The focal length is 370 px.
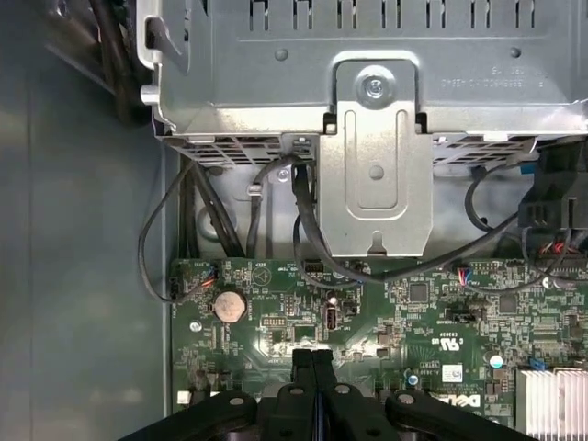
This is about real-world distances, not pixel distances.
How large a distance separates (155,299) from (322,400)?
12.8cm

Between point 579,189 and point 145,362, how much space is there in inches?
9.30

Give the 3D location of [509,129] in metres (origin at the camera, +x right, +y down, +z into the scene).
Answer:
(0.094, -0.041, 0.157)

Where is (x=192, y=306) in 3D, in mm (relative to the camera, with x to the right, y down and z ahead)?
(-65, 54, 240)

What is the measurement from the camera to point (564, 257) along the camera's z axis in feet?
0.751

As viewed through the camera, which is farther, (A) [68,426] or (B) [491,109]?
(B) [491,109]

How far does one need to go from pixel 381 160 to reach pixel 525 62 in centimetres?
7.4

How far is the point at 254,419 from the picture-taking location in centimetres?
10.3

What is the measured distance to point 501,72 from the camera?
154 millimetres

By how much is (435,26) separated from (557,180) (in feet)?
0.300

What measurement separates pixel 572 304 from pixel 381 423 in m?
0.214

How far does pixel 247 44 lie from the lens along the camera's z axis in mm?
156

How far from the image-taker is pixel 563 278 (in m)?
0.231

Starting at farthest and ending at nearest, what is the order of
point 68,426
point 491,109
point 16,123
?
point 491,109
point 68,426
point 16,123

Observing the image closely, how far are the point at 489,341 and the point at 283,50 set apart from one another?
21.6 cm

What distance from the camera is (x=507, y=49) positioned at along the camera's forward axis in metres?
0.153

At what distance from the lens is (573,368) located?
0.228 meters

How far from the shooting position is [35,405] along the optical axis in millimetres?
115

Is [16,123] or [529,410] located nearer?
[16,123]

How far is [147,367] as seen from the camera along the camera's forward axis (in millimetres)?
209

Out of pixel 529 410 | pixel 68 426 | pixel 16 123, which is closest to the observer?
pixel 16 123

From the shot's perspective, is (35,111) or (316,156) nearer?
(35,111)

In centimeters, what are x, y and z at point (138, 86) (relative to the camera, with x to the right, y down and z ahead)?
(-6.5, -5.9, 15.4)
